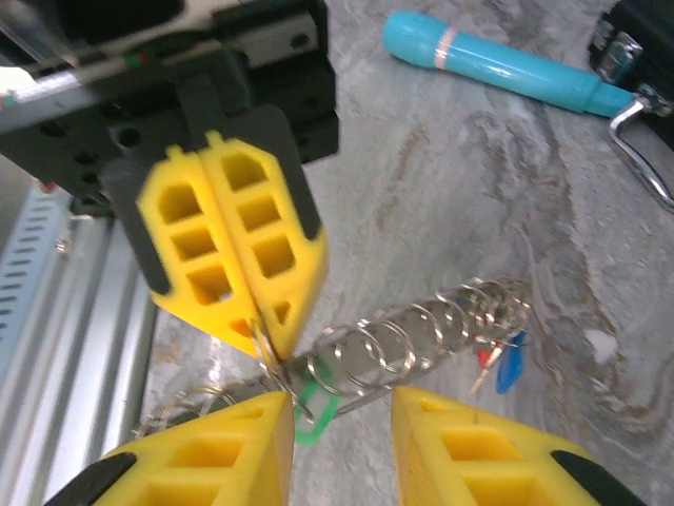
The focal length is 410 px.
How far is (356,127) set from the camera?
38.0 cm

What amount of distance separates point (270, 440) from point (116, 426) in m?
0.236

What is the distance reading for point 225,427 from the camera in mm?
73

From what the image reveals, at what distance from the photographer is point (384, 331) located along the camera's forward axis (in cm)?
12.1

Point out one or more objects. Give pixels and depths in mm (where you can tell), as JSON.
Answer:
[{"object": "blue key", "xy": [510, 365], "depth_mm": 247}, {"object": "red key", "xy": [482, 359]}, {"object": "green key", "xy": [314, 409]}]

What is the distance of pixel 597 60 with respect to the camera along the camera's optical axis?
378 millimetres

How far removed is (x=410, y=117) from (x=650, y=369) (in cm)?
26.8

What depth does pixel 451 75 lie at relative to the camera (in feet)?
1.342

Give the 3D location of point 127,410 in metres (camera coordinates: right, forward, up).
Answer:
(-0.134, 0.259, -0.100)

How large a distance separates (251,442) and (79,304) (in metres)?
0.295

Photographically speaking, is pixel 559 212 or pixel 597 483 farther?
pixel 559 212

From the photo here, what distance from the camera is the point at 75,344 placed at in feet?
0.939

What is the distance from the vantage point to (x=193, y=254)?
4.55 inches

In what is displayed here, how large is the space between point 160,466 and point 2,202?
41.7cm

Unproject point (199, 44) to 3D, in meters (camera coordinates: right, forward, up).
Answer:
(-0.037, 0.110, 0.056)

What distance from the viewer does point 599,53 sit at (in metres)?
0.373

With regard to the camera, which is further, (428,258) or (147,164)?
(428,258)

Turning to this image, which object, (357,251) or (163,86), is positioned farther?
(357,251)
